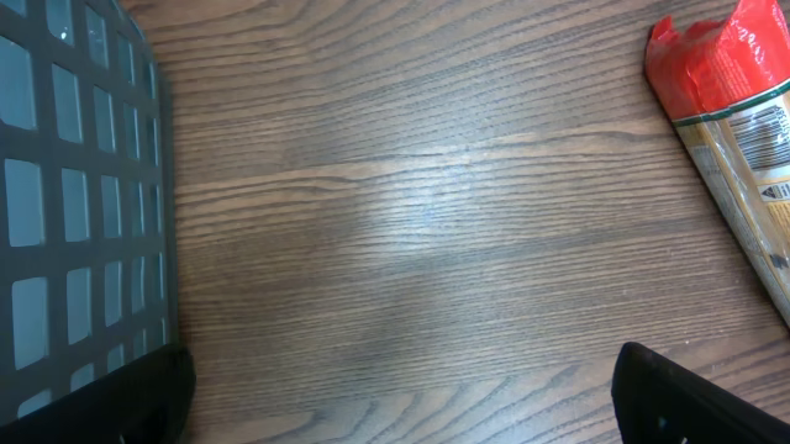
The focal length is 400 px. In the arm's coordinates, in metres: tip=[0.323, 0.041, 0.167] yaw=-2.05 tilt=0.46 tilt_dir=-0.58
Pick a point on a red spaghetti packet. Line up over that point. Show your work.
Red spaghetti packet: pixel (717, 63)
Where the gripper would land: (382, 274)
Gap right in the picture ~ 0.194 m
Gap up in the picture ~ 0.130 m
Picture right, in the arm's axes = (cos(yaw), sin(yaw)) = (cos(-2.05), sin(-2.05)) = (-0.461, -0.887)
Picture up, in the arm's axes = (-sin(yaw), cos(yaw)) = (0.887, -0.461)
Move = gap right * picture right + gap up * picture up = 0.194 * (-0.461, -0.887) + 0.130 * (0.887, -0.461) = (0.026, -0.232) m
New position = tip + move = (0.323, 0.041) + (0.026, -0.232) = (0.349, -0.191) m
Distance to move = sqrt(0.026**2 + (-0.232)**2) = 0.233 m
Already lined up (within 0.02 m)? 0.233 >= 0.02, so no
